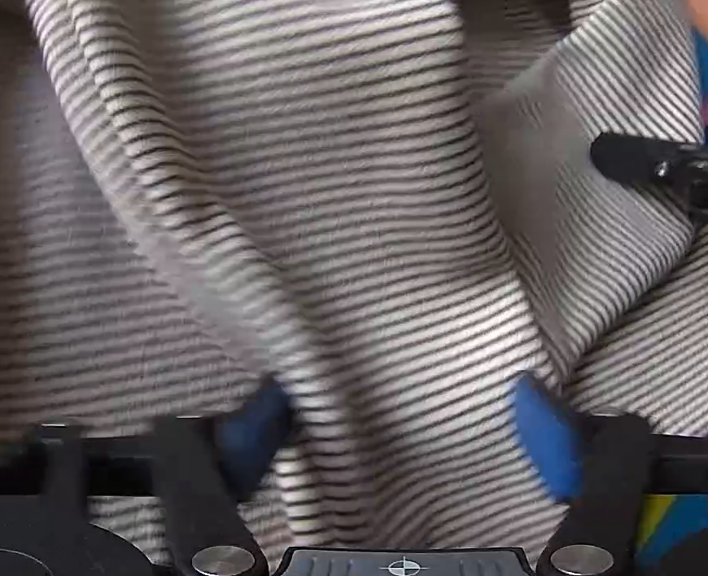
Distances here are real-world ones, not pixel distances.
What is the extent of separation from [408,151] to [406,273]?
3.2cm

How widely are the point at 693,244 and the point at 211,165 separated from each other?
7.30 inches

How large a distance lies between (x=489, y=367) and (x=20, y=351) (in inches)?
5.03

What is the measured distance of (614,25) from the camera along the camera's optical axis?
0.21m

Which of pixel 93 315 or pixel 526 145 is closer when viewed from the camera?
pixel 93 315

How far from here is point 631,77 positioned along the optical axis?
21.7cm

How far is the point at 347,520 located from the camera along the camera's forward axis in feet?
0.47

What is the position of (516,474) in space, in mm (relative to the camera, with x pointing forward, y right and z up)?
(162, 45, -53)

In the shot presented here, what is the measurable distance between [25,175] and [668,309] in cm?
22.4

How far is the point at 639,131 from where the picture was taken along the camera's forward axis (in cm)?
22.0

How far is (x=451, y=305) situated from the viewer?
0.549 ft

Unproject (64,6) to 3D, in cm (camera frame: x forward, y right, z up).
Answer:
(12.2, -7.0, 6.4)

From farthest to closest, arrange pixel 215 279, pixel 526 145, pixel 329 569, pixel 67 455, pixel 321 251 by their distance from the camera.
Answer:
pixel 526 145 > pixel 321 251 > pixel 215 279 > pixel 67 455 > pixel 329 569

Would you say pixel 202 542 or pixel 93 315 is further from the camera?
pixel 93 315

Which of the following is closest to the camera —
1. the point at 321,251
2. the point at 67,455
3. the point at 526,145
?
the point at 67,455

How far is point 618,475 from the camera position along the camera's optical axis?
0.262 ft

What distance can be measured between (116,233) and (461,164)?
9.6 cm

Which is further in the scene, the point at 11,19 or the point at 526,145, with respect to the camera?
the point at 526,145

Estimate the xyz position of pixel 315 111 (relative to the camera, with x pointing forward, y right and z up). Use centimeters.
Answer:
(14.9, -1.0, 4.4)

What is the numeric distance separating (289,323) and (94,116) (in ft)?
0.21

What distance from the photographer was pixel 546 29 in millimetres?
230

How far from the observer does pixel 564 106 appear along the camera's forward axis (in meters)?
0.21

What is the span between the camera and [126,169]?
0.13 metres
